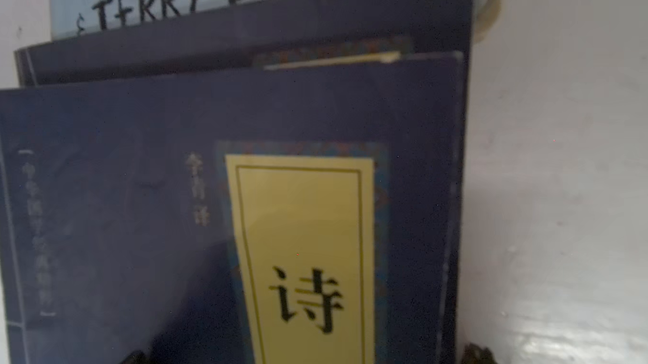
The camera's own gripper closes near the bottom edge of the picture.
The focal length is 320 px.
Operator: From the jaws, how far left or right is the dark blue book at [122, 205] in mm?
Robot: 51 mm to the left
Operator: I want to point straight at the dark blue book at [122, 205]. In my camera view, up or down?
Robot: Up
